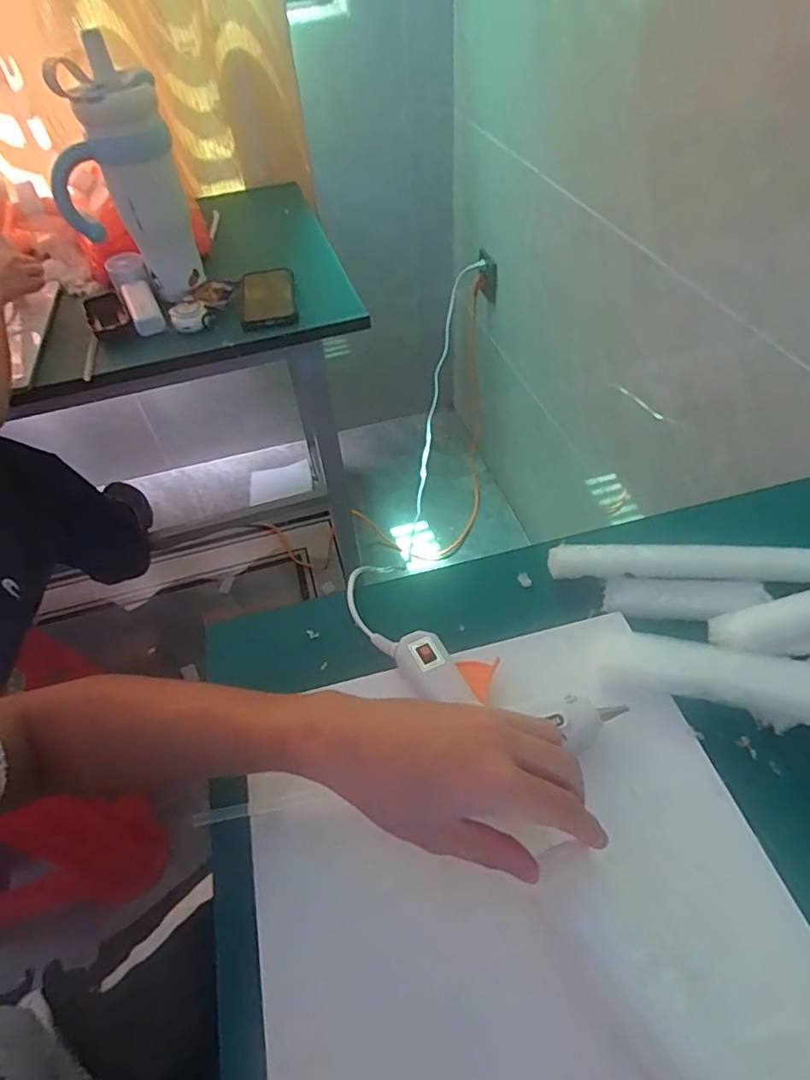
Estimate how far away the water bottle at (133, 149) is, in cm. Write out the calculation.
Edges: (97, 29), (169, 303)
Real size ≈ 37.5 cm
Size in pixels = sqrt((169 - 97)^2 + (303 - 29)^2) = 283 px
Focal length ≈ 570 px
Distance from the camera = focal length * real size / size in pixels = 570 * 37.5 / 283 = 75.5 cm
